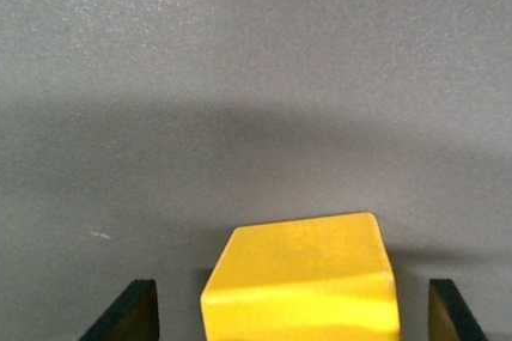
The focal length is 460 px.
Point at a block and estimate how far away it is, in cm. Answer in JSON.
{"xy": [302, 309], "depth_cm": 11.4}
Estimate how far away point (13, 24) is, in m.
0.15
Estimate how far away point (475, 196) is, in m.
0.16
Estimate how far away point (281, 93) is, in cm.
15.4
